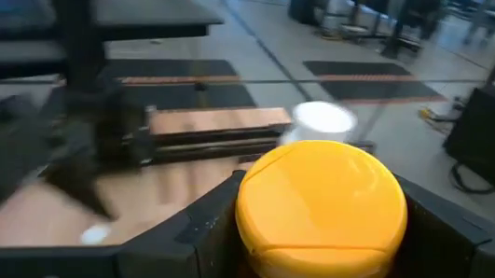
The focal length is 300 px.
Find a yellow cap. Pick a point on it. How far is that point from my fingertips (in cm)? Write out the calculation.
Where the fingertips would meet: pixel (318, 181), depth ≈ 10.9 cm
Yellow cap: pixel (321, 205), depth ≈ 8.0 cm
Ahead = object depth - fingertip depth = 8.0 - 10.9 = -2.9 cm
Right of the fingertips ≈ -0.2 cm
Down from the fingertips ≈ 0.1 cm
Straight-line distance = √(ahead² + right² + down²) = √((-2.9)² + (-0.2)² + 0.1²) = 2.9 cm
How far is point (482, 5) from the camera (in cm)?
406.5
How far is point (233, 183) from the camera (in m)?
0.093
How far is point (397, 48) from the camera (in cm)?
424.6
